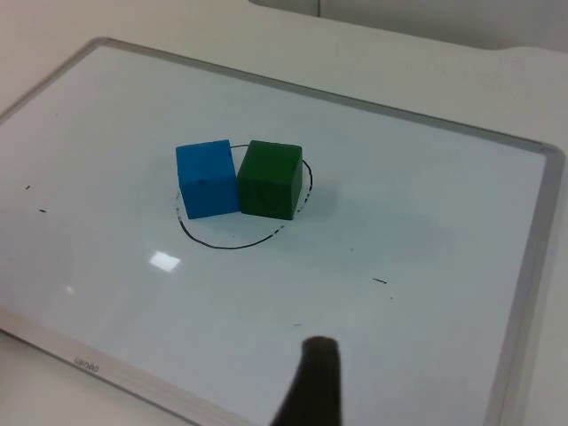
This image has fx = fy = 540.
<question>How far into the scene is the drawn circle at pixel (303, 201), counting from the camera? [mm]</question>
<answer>It's roughly 513 mm from the lens.</answer>
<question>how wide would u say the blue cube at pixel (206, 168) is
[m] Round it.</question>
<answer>roughly 0.05 m</answer>
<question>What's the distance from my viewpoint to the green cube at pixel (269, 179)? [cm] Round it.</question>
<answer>Close to 46 cm.</answer>
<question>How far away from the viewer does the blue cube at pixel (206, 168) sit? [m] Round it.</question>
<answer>The depth is 0.47 m.</answer>
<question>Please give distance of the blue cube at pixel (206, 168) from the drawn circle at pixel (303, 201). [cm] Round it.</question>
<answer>roughly 10 cm</answer>
